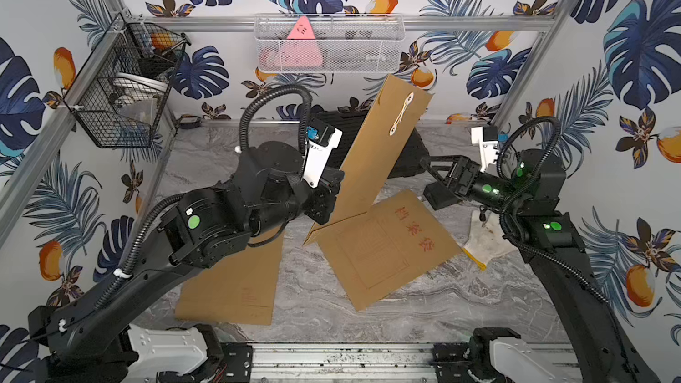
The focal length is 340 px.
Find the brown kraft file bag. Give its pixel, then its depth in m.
(243, 291), 0.861 m
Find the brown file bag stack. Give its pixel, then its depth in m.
(372, 252), 0.936 m
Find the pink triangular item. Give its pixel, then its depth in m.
(302, 38), 0.915 m
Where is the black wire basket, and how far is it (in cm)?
(143, 60), 99.2 cm
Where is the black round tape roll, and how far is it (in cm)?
(186, 121), 122.0 cm
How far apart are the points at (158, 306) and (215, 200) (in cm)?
60.1
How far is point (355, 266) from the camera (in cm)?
90.3
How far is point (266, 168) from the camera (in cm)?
37.5
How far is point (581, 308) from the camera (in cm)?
44.8
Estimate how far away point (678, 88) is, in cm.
62.7
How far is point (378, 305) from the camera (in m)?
0.847
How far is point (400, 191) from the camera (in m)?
1.061
